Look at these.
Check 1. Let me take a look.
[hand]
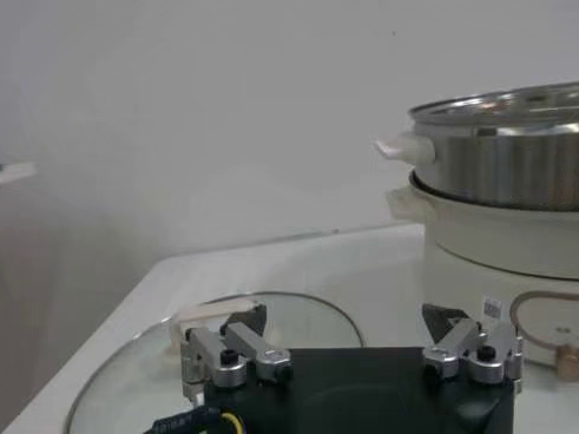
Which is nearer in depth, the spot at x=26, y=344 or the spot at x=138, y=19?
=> the spot at x=138, y=19
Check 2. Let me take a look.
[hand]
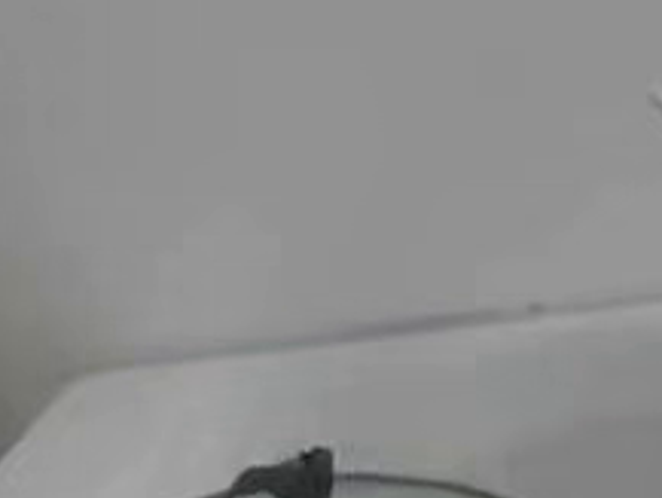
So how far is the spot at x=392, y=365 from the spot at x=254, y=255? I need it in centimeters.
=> around 12.6 cm
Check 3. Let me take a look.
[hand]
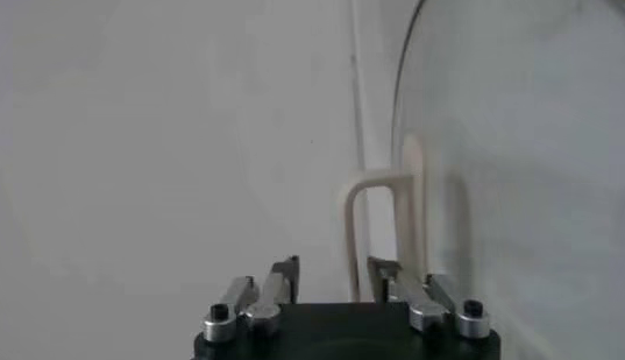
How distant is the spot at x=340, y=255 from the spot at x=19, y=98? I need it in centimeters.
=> around 49.8 cm
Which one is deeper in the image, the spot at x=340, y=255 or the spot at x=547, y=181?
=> the spot at x=340, y=255
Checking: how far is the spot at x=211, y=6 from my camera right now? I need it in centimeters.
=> around 50.6 cm
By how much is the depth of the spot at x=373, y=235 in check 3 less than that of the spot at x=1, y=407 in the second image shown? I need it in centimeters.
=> 22.9 cm
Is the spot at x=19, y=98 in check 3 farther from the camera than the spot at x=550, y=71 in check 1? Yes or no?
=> no
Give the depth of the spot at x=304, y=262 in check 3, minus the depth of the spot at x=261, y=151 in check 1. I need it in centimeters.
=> -10.0 cm
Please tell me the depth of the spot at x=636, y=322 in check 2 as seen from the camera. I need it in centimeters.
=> around 65.2 cm
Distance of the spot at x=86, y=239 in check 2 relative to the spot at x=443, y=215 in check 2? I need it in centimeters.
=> around 24.6 cm
